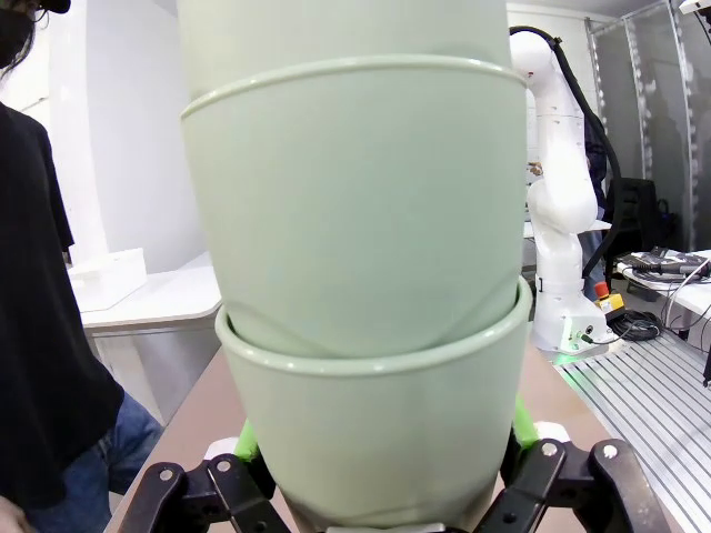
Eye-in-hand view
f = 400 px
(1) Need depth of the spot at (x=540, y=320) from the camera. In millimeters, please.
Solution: 893 mm or so.
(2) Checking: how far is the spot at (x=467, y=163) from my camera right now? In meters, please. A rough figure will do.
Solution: I'd say 0.06 m.
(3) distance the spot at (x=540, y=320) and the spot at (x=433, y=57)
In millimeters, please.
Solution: Close to 948 mm.
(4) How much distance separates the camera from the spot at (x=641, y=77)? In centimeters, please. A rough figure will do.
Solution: The camera is 271 cm from the spot at (x=641, y=77).
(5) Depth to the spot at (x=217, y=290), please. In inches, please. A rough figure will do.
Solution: Somewhere near 51 in.
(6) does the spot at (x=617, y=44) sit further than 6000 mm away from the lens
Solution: No
